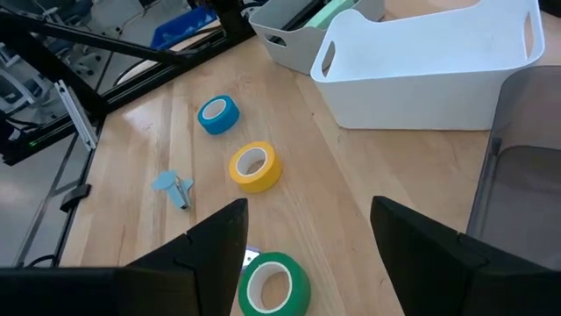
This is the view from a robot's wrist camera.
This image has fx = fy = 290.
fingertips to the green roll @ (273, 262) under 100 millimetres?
no
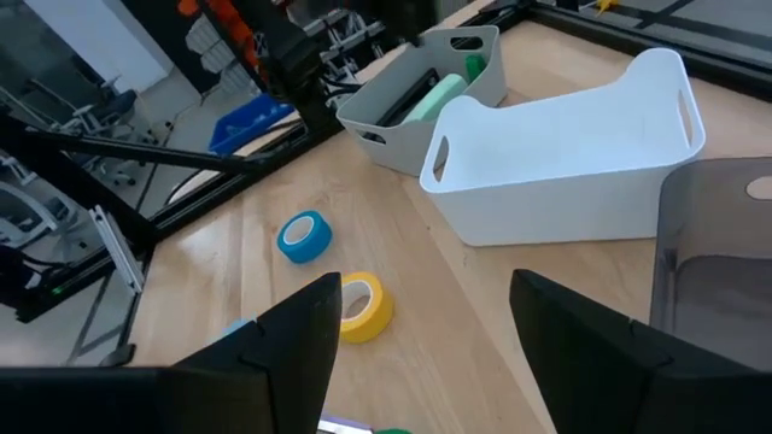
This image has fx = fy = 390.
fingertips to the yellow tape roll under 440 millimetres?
yes
